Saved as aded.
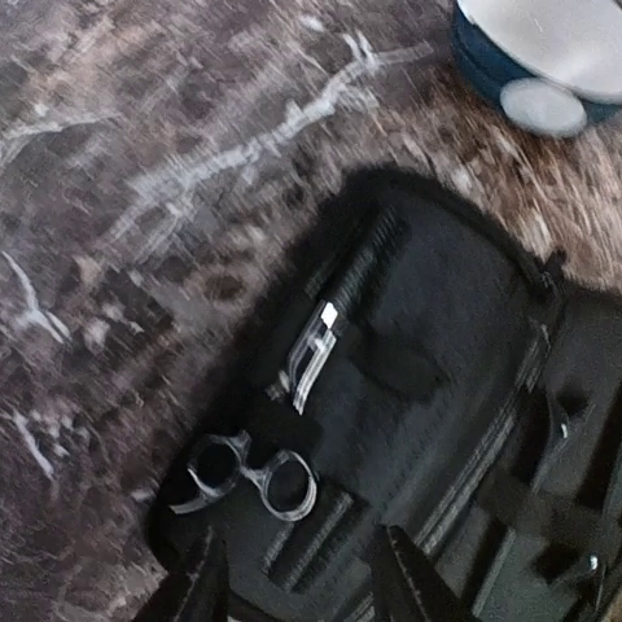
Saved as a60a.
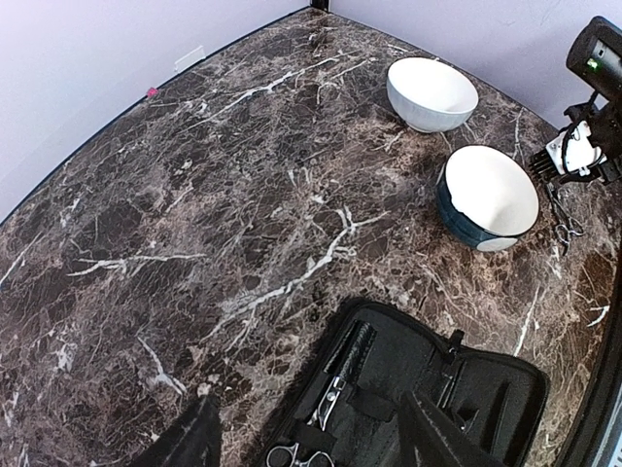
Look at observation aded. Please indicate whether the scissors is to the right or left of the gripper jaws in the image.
Left
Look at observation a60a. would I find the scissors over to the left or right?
Right
